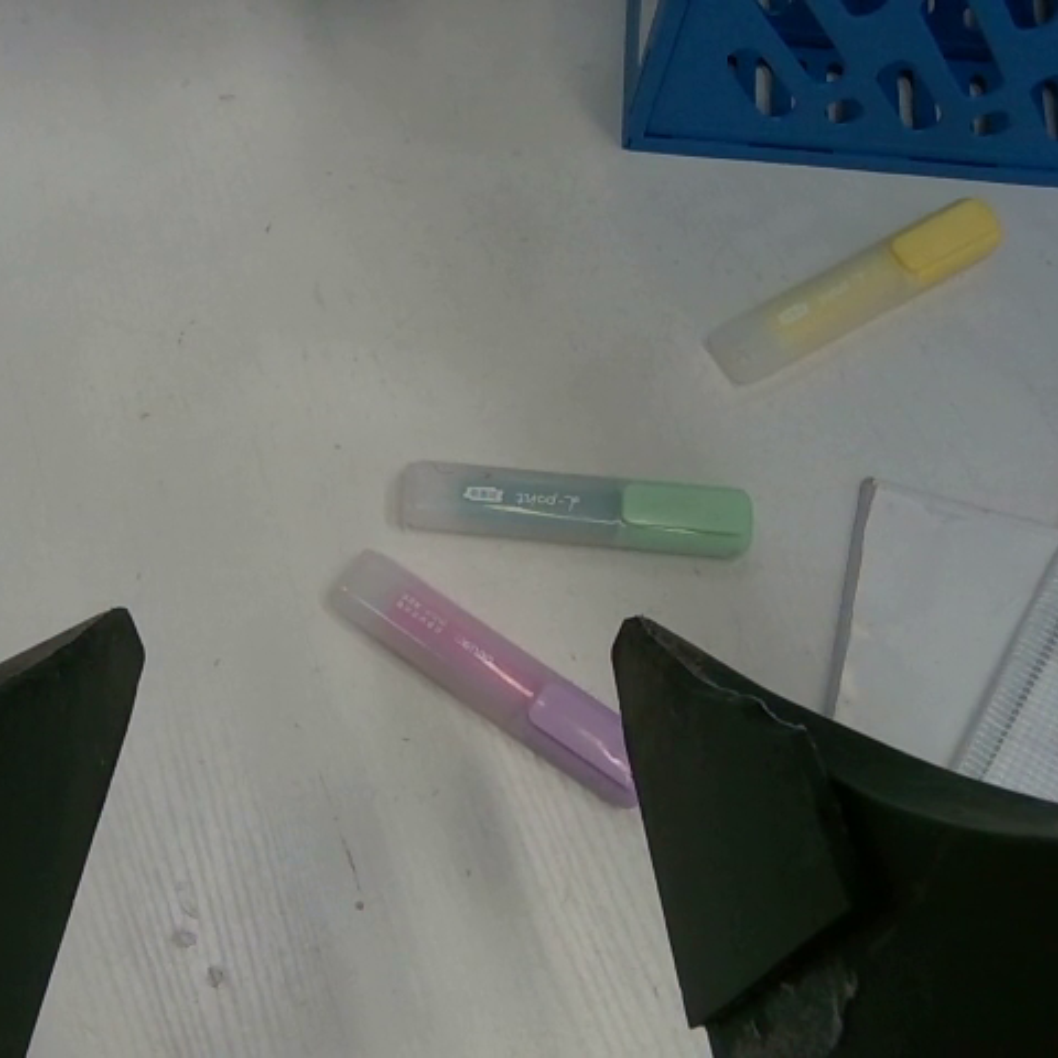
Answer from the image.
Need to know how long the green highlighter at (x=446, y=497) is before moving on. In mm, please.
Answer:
117 mm
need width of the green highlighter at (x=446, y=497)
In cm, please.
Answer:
2.3 cm
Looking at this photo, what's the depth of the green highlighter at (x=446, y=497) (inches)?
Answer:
11.5 in
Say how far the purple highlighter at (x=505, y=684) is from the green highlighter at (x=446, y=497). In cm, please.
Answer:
6.6 cm
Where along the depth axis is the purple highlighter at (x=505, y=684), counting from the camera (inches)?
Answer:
10.7 in
